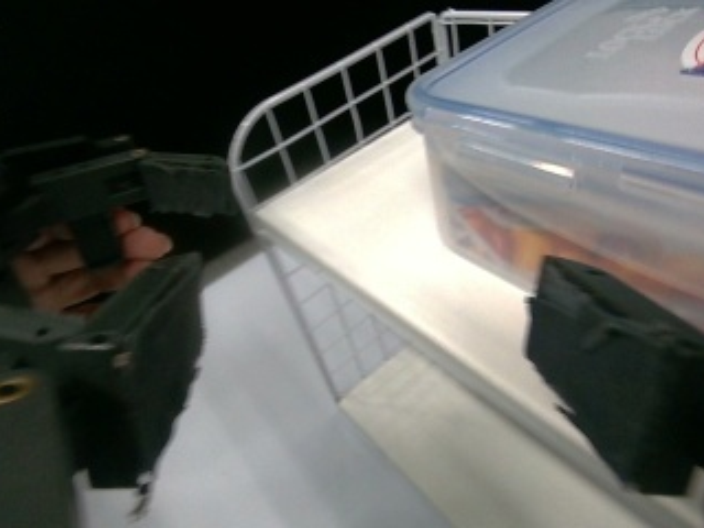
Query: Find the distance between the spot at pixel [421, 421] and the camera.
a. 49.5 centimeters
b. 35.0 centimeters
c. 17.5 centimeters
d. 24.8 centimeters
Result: b
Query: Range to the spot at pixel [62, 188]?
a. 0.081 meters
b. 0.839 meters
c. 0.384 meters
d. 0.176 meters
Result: d
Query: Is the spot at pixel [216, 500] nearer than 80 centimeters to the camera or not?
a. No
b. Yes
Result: b
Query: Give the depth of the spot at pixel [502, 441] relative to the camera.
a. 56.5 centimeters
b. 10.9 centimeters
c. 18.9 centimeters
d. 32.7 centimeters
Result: d
